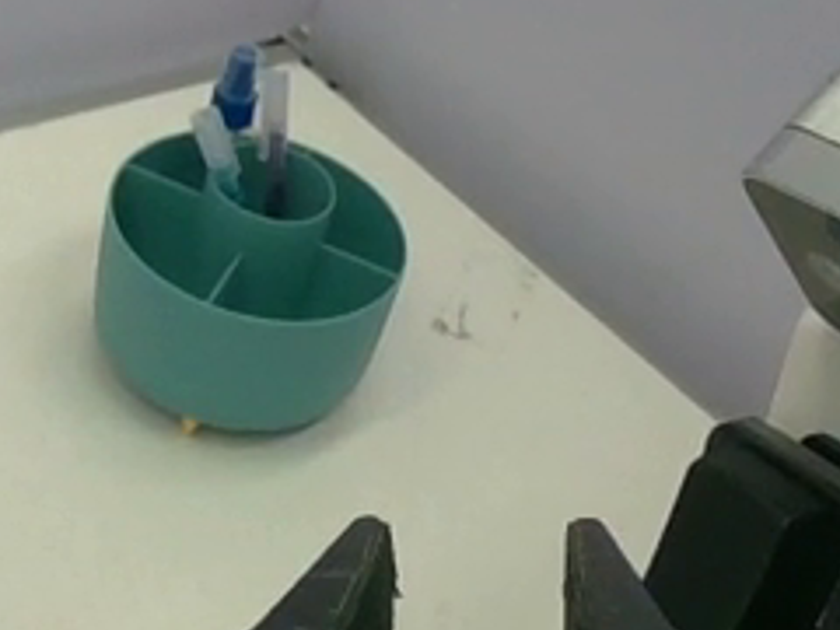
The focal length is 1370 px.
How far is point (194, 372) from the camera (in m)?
0.654
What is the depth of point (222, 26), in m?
0.959
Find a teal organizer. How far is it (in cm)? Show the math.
Location: (243, 316)
Edge pixels: (227, 430), (264, 170)
Size in pixels = sqrt((264 - 227)**2 + (430 - 170)**2) = 263 px
Physical size ~ 13.0 cm
Depth = focal length * physical size / size in pixels = 1370 * 13.0 / 263 = 67.7 cm
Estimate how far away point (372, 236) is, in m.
0.710
